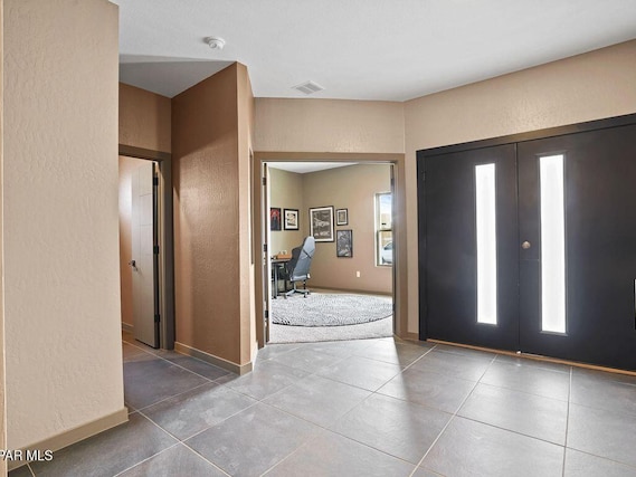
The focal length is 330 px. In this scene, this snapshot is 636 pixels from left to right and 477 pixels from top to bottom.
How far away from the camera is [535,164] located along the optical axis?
2.99m

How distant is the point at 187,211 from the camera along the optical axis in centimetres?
344

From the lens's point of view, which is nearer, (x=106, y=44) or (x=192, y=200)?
(x=106, y=44)

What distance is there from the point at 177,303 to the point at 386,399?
242 cm

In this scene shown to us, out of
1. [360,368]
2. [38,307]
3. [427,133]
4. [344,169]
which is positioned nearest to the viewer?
[38,307]

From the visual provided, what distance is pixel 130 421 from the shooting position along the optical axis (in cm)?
220

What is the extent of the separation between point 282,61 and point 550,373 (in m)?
3.59

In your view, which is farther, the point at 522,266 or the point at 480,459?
the point at 522,266

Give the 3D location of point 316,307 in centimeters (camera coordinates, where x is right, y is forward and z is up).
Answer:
(-1, 562, -119)

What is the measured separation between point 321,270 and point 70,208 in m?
6.17

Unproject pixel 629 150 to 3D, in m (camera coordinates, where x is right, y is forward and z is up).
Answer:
(2.58, 2.59, 0.73)

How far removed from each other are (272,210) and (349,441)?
6202 millimetres

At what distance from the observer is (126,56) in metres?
2.84

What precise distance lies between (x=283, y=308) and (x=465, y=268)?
3.21 metres

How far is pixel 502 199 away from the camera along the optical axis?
10.4 ft

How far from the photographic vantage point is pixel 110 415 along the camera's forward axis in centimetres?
213

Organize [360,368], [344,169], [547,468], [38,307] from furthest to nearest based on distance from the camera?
[344,169]
[360,368]
[38,307]
[547,468]

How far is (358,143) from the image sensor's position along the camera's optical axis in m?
3.75

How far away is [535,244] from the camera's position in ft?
9.88

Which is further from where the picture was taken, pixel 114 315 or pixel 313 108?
pixel 313 108

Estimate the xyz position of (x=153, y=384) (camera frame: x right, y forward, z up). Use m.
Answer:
(-1.35, 2.76, -1.21)

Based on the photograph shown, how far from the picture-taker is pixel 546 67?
2925 millimetres

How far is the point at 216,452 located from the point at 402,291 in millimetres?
2555
